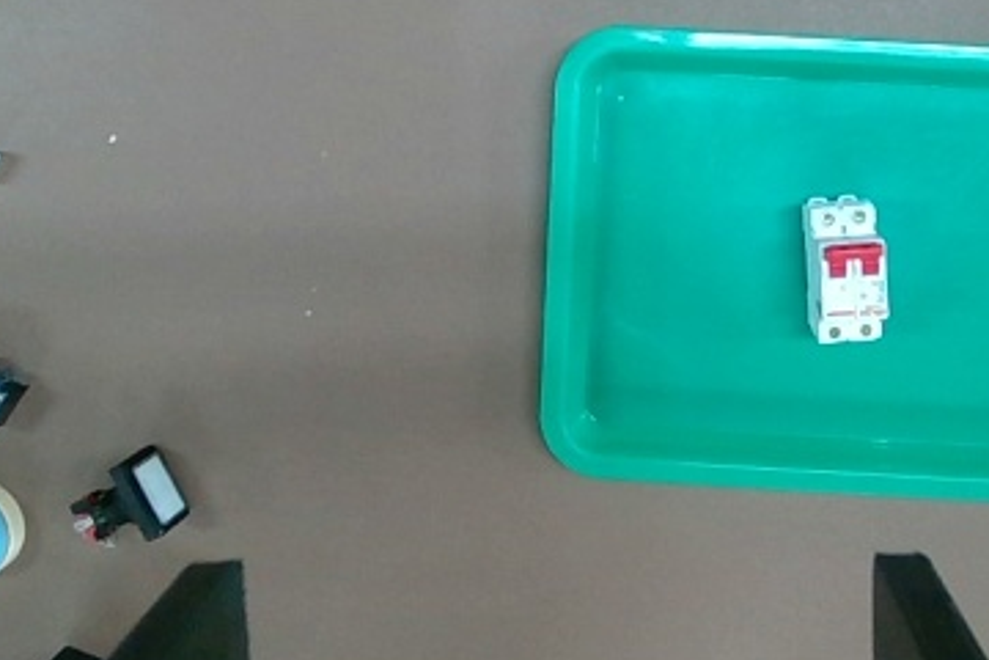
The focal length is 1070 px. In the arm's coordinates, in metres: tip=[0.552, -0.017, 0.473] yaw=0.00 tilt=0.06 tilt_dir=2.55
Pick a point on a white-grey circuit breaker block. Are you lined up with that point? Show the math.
White-grey circuit breaker block: at (844, 273)
Spot straight below the gripper: (645, 223)
Error right in the image ≈ 0.109 m
Error up in the image ≈ -0.020 m
Image right, in the arm's axes = (cos(yaw), sin(yaw)) = (cos(0.00), sin(0.00)) = (1.000, 0.000)
Image up, in the arm's axes = (-sin(yaw), cos(yaw)) = (0.000, 1.000)
Move = error right × image right + error up × image up = 0.109 × (1.000, 0.000) + (-0.020) × (0.000, 1.000) = (0.109, -0.020) m
Target = tip + move = (0.552, -0.017) + (0.109, -0.020) = (0.661, -0.037) m
Distance to move = √(0.109² + (-0.020)²) = 0.111 m
Lined up (within 0.02 m)? 0.111 ≥ 0.02, so no
